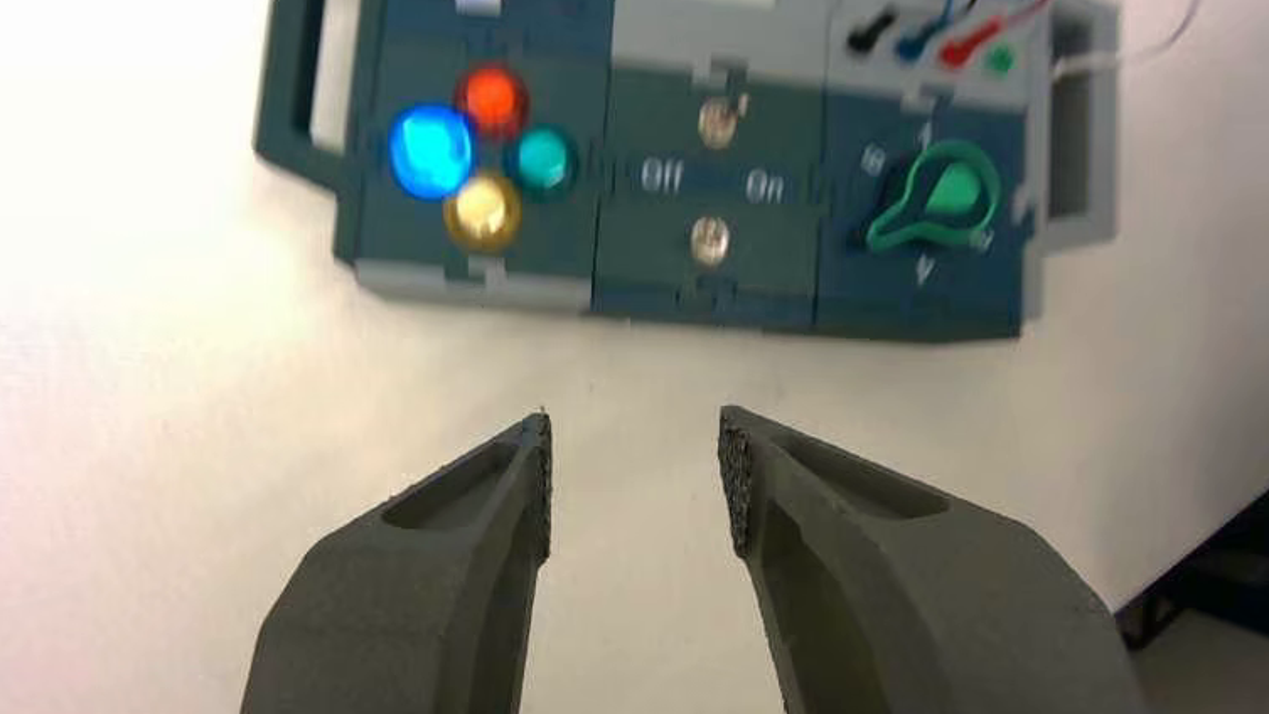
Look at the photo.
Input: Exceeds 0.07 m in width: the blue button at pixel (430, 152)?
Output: no
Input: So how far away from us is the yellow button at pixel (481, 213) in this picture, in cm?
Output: around 30.3 cm
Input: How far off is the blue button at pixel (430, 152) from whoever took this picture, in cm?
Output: around 30.3 cm
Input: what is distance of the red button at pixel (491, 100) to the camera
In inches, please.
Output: around 12.0 in
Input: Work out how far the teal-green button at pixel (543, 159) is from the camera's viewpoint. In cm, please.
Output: around 30.7 cm
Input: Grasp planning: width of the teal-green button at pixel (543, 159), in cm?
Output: around 2.4 cm
